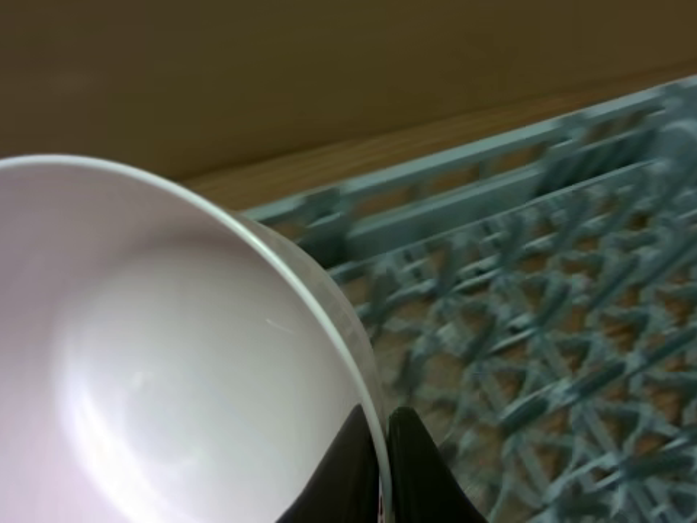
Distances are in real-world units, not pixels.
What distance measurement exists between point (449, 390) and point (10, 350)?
0.817ft

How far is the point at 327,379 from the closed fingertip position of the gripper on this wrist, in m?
0.040

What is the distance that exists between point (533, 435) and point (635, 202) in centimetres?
21.7

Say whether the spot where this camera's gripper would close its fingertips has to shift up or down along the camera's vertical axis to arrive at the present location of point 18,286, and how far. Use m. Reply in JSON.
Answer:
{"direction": "up", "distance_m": 0.028}

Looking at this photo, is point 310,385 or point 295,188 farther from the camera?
point 295,188

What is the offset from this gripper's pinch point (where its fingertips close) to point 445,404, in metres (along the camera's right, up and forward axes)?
(0.058, -0.061, 0.216)

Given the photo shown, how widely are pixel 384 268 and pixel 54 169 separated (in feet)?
0.880

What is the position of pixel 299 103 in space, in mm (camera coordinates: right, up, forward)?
(-41, 135, 407)

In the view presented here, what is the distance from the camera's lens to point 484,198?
351mm

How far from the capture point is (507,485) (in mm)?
285

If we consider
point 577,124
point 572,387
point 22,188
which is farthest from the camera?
point 577,124

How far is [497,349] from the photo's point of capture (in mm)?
326

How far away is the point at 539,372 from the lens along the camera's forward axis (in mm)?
314

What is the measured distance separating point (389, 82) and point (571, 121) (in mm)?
162

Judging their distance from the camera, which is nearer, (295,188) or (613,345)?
(613,345)

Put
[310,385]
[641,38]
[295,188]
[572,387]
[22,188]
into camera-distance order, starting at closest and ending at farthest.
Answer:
[22,188] < [310,385] < [572,387] < [295,188] < [641,38]

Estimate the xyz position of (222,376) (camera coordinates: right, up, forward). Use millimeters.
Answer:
(-37, -35, 145)

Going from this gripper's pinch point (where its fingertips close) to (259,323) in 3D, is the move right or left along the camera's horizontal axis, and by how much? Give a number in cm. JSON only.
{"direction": "left", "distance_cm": 3.2}

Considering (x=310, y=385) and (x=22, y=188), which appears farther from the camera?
(x=310, y=385)

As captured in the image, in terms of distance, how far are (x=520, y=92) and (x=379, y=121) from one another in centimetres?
15.5

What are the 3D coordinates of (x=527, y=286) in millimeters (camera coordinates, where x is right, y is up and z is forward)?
(136, -19, 347)

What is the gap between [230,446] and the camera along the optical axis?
0.477ft

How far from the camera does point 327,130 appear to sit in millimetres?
441

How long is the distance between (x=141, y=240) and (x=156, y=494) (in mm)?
79

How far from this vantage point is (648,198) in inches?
14.91

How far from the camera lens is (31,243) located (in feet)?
0.414

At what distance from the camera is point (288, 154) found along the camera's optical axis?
45.1 centimetres
